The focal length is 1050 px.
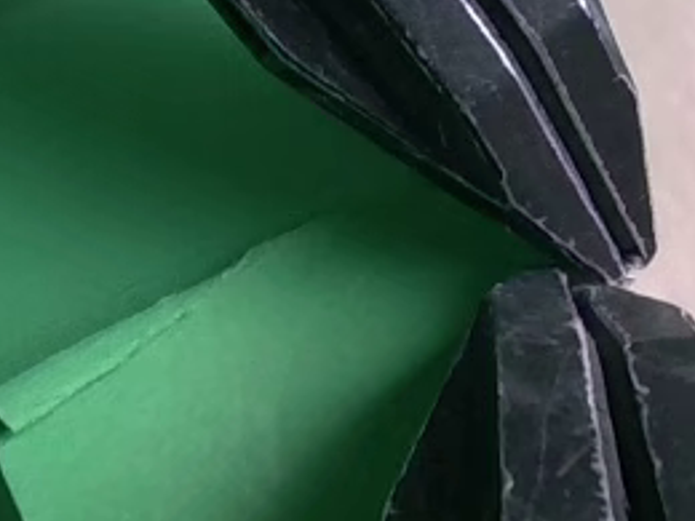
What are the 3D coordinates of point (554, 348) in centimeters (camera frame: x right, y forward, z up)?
(1.6, 8.0, -0.7)

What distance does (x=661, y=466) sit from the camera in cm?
6.6

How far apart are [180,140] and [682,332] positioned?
5.8 centimetres

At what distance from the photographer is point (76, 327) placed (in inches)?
4.13

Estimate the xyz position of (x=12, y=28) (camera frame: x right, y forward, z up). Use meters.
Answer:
(-0.037, 0.121, 0.026)

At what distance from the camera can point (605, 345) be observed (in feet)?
0.27

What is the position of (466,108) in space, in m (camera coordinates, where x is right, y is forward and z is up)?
(0.010, 0.090, 0.013)

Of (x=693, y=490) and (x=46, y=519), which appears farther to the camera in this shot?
(x=46, y=519)

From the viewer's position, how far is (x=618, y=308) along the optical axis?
0.287 feet

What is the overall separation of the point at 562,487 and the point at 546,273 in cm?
3.4

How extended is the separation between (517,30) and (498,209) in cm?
1.6

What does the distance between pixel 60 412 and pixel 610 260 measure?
2.03 inches

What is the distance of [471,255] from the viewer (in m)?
0.11

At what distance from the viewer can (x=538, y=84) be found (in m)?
0.09

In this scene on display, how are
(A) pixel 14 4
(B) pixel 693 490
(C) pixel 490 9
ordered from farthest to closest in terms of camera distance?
1. (A) pixel 14 4
2. (C) pixel 490 9
3. (B) pixel 693 490

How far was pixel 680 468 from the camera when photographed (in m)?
0.07

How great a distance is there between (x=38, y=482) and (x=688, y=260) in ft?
0.21

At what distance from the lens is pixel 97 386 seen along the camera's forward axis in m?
0.10

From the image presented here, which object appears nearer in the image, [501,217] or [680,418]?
[680,418]

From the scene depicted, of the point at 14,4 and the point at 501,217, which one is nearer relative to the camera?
the point at 501,217

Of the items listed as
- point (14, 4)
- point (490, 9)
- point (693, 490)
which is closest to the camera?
point (693, 490)

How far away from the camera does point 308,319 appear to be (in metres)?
0.10
